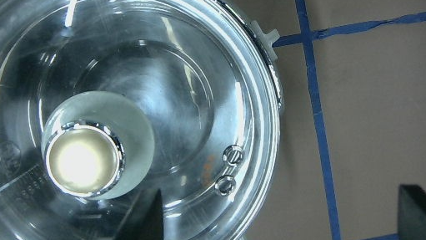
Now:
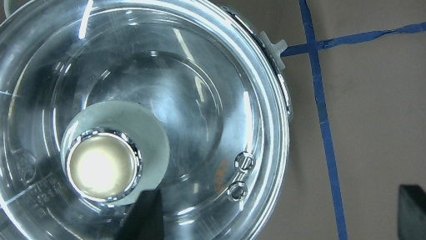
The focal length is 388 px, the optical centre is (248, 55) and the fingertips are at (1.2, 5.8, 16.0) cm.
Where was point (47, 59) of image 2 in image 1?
[31, 48]
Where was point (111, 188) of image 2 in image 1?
[93, 183]
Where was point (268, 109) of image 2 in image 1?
[259, 101]
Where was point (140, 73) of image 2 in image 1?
[128, 62]
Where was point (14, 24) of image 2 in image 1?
out of view
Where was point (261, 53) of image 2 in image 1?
[251, 43]
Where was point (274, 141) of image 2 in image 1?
[264, 134]
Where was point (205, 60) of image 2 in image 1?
[195, 50]
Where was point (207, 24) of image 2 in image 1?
[196, 13]
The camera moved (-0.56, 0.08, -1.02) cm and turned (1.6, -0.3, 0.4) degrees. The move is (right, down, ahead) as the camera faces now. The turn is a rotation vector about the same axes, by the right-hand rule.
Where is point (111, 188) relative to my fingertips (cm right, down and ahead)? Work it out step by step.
In image 1: (93, 183)
Lens distortion: small
With the camera's turn undone = (93, 183) rotated by (-1.6, 0.3, -0.4) degrees = (95, 196)
Disparity in x = 95 − 111 = -16 px
Pixels from centre = 95 − 248 = -153 px
Depth = (focal length × move right − pixels from centre × move ahead) ÷ disparity = (388 × (-0.56) − (-153) × (-1.02)) ÷ (-16) = (-217.28 − 156.06) ÷ (-16) = -373.34 ÷ (-16) = 23.3 cm
Right of the camera = (x − centre x) × depth ÷ focal length = (111 − 248) × 23.3 ÷ 388 = -8.2 cm
Down from the camera = (y − centre y) × depth ÷ focal length = (188 − 55) × 23.3 ÷ 388 = 8.0 cm
Offset = (right, down, depth) − fingertips = (-8.2, 8.0, 23.3) − (1.2, 5.8, 16.0) = (-9.4, 2.2, 7.3) cm
Would the fingertips close on that exact spot? no
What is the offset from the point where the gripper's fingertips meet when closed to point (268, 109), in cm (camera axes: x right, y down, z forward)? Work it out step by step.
In image 1: (259, 101)
Lens distortion: small
With the camera's turn undone = (259, 101) rotated by (-1.6, 0.3, -0.4) degrees = (261, 112)
Disparity in x = 261 − 268 = -7 px, too small to triangulate
Estimated depth ≈ 29.6 cm
Right of the camera = (x − centre x) × depth ÷ focal length = (268 − 248) × 29.6 ÷ 388 = 1.5 cm
Down from the camera = (y − centre y) × depth ÷ focal length = (109 − 55) × 29.6 ÷ 388 = 4.1 cm
Offset = (right, down, depth) − fingertips = (1.5, 4.1, 29.6) − (1.2, 5.8, 16.0) = (0.3, -1.7, 13.6) cm
Would the fingertips close on that exact spot? no
